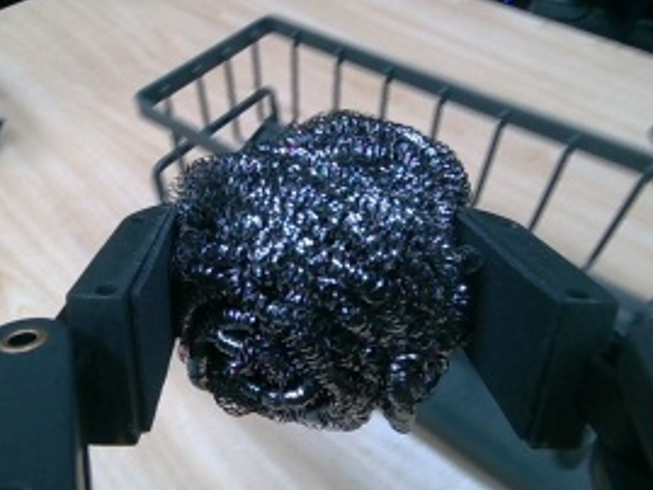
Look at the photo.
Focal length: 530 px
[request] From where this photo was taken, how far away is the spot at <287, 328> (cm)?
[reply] Approximately 8.0cm.
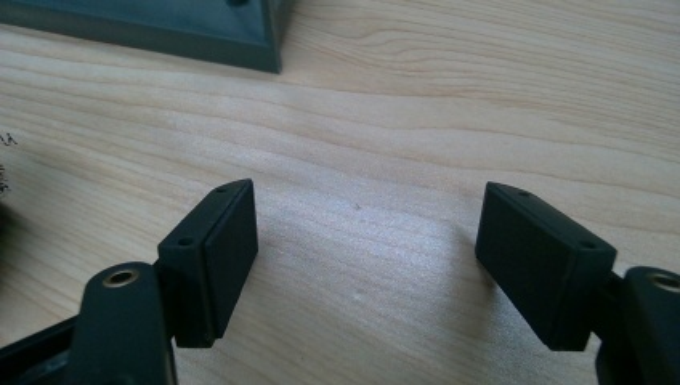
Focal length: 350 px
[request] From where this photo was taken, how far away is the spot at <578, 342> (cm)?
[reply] Approximately 6.7cm.
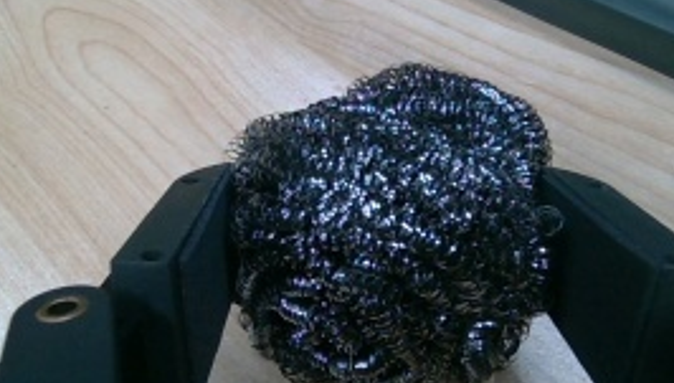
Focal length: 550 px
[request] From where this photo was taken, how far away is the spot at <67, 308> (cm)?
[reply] Approximately 6.7cm.
